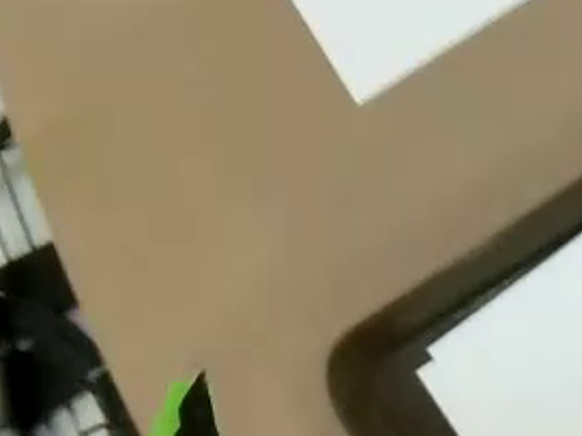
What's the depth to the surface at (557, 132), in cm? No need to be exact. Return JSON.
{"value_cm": 41}

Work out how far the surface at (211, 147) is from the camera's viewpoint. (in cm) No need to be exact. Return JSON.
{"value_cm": 48}

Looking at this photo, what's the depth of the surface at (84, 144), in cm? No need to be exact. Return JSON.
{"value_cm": 51}

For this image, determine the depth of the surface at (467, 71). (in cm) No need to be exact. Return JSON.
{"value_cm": 43}

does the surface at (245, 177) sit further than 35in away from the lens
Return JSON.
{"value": false}

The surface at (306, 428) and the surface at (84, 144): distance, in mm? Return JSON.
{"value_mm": 237}

